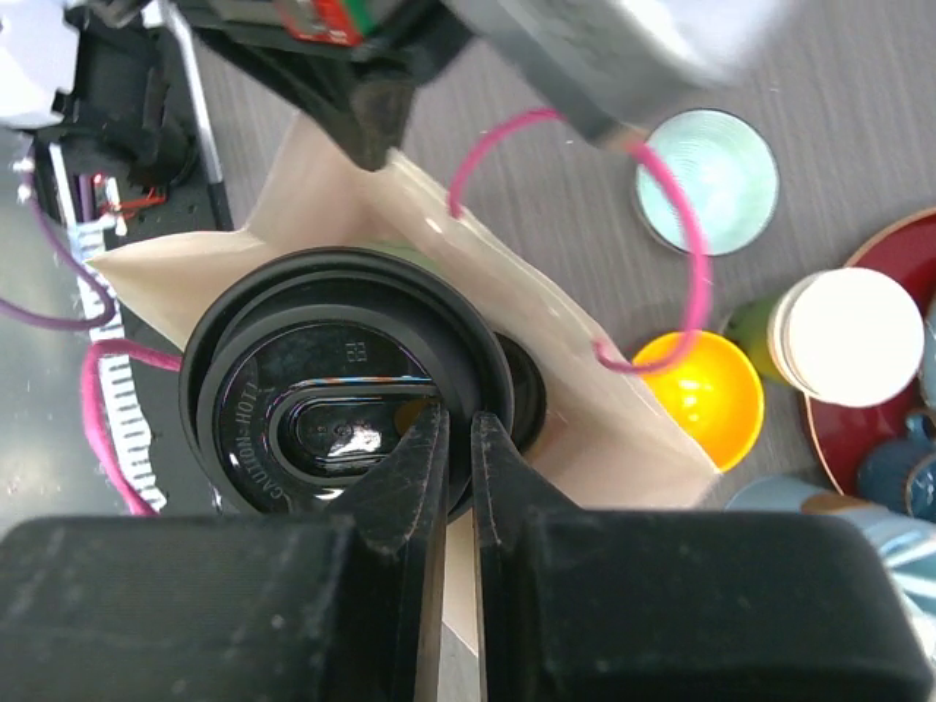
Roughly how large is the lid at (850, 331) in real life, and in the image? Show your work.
Real size ≈ 9.2 cm
Opposite edges: (806, 287), (904, 385)
Apparent size = √((904 − 806)² + (385 − 287)²) = 139 px
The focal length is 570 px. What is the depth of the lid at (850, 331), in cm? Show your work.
Depth = focal length × real size / apparent size = 570 × 9.2 / 139 = 37.7 cm
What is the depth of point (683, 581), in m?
0.03
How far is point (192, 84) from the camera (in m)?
0.46
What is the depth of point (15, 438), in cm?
45.1
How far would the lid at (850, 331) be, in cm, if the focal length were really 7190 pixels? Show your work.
Depth = focal length × real size / apparent size = 7190 × 9.2 / 139 = 475.9 cm
